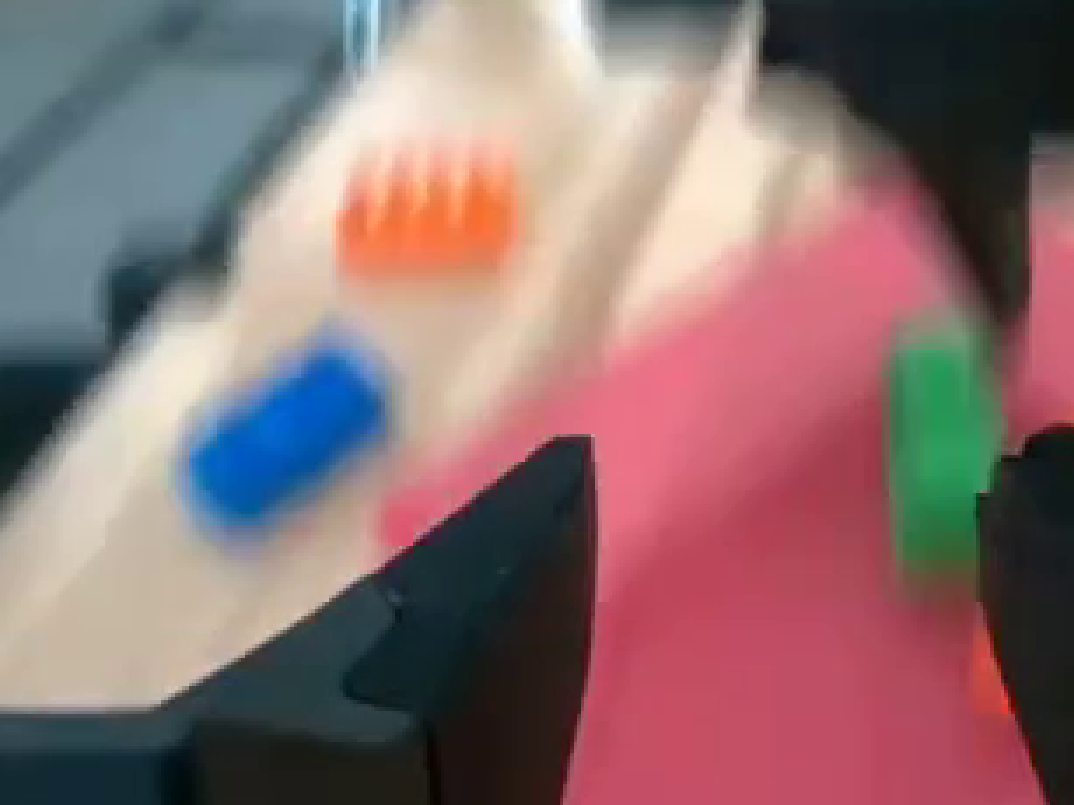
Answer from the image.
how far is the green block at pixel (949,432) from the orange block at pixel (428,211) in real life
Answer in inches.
9 in
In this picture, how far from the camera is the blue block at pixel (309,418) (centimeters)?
36 cm
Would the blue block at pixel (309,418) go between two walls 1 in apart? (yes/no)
no
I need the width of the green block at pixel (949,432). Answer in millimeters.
28 mm
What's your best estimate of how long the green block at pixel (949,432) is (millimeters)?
65 mm
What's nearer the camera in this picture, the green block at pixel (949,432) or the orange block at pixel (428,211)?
the green block
